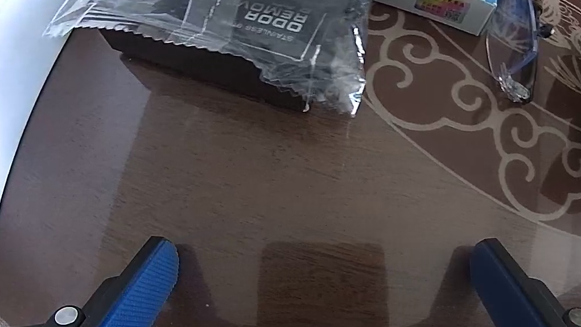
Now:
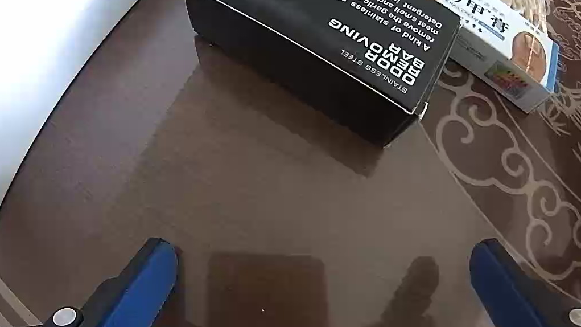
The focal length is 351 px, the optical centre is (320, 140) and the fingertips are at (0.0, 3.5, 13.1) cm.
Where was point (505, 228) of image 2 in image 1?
[470, 172]
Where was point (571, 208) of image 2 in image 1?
[554, 133]
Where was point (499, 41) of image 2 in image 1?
out of view
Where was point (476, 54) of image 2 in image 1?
out of view
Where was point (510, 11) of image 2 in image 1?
out of view
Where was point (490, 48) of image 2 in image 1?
out of view
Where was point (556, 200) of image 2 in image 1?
[533, 127]
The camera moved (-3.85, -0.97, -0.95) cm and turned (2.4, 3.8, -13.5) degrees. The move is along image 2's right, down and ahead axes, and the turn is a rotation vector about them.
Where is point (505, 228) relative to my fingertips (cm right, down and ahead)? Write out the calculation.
In image 1: (470, 172)
Lens distortion: too large to triangulate
Depth: about 13.6 cm
Right of the camera: about 8.2 cm
Down from the camera: about 3.9 cm
From the fingertips = (right, down, depth) - fingertips = (8.2, 3.9, 13.6) - (0.0, 3.5, 13.1) = (8.2, 0.4, 0.5) cm
If I closed now, would that point be between the fingertips? no
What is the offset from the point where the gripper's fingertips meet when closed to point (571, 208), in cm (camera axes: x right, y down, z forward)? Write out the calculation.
In image 1: (554, 133)
Lens distortion: too large to triangulate
Depth: about 14.5 cm
Right of the camera: about 13.0 cm
Down from the camera: about 3.5 cm
From the fingertips = (right, down, depth) - fingertips = (13.0, 3.5, 14.5) - (0.0, 3.5, 13.1) = (13.0, 0.0, 1.4) cm
If I closed now, would that point be between the fingertips? no
